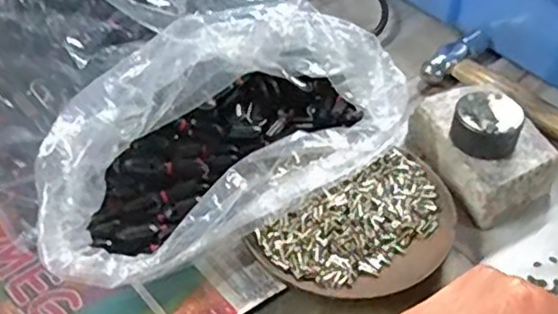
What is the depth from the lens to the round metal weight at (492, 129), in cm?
37.3
